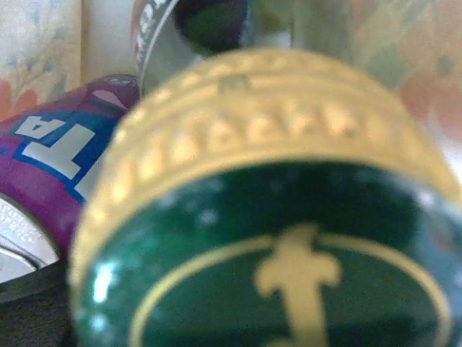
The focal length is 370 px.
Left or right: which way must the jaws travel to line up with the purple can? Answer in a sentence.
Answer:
The purple can lies to the gripper's left.
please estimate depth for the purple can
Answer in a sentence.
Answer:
The purple can has a depth from the camera of 104 mm.
